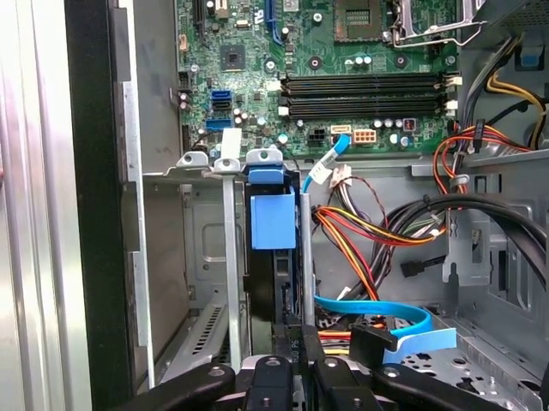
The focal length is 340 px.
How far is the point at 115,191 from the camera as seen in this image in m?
0.15

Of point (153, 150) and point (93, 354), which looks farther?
point (153, 150)

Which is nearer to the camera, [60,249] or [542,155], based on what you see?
[542,155]

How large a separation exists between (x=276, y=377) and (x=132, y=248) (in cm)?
9.0

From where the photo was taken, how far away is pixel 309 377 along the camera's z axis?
11.4 cm

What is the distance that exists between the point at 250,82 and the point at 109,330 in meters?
0.23

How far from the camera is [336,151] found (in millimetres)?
250

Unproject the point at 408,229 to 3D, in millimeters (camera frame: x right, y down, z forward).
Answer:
(110, 16, 276)

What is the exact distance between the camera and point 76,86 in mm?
144

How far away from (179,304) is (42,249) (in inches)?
6.29

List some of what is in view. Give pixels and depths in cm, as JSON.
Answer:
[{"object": "disk", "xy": [274, 258], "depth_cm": 16.9}]

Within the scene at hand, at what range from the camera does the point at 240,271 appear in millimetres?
172

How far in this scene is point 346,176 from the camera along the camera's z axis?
0.989ft

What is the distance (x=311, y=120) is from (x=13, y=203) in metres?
0.29

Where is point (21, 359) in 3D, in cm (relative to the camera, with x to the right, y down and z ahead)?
(-25.1, 14.8, 33.2)

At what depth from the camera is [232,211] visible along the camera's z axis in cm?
16.6

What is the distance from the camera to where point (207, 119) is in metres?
0.30

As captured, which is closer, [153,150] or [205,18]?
[153,150]
